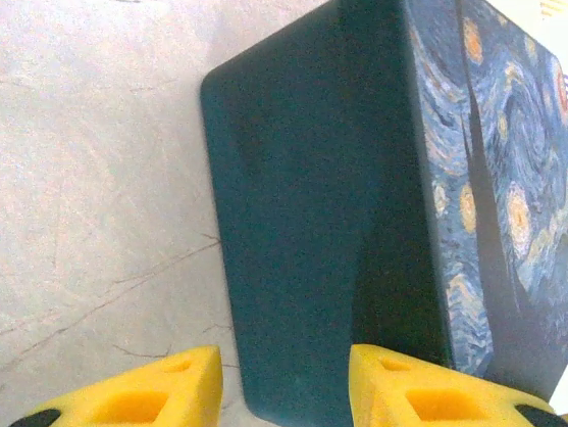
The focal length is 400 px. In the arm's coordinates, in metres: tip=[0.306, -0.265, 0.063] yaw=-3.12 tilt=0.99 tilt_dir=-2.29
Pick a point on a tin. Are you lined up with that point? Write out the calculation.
Tin: at (309, 203)
Going straight down, the gripper lands at: (183, 350)
Offset right in the picture ≈ 0.008 m
Offset up in the picture ≈ 0.040 m
Picture right, in the arm's axes = (cos(yaw), sin(yaw)) = (cos(-3.12), sin(-3.12)) = (-1.000, -0.022)
Picture up, in the arm's axes = (-sin(yaw), cos(yaw)) = (0.022, -1.000)
Move = offset right × picture right + offset up × picture up = 0.008 × (-1.000, -0.022) + 0.040 × (0.022, -1.000) = (-0.007, -0.040) m
Target = tip + move = (0.306, -0.265) + (-0.007, -0.040) = (0.299, -0.305) m
Distance to move = √((-0.007)² + (-0.040)²) = 0.041 m
Lined up (within 0.02 m)? 0.041 ≥ 0.02, so no
